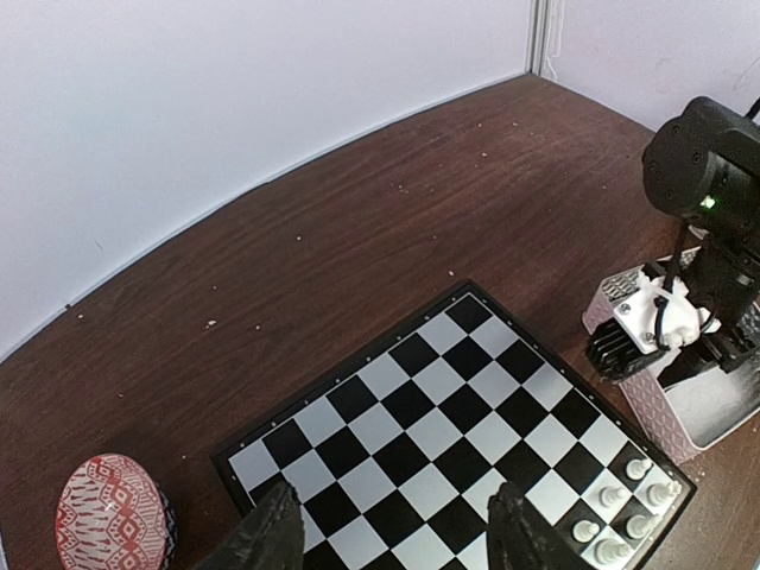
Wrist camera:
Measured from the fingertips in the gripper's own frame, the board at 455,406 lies 4.7cm right, 11.3cm down and 17.4cm forward.
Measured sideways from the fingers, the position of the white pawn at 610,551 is 15.5cm right.
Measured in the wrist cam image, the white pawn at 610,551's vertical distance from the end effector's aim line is 16.6cm down.
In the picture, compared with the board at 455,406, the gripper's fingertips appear lower.
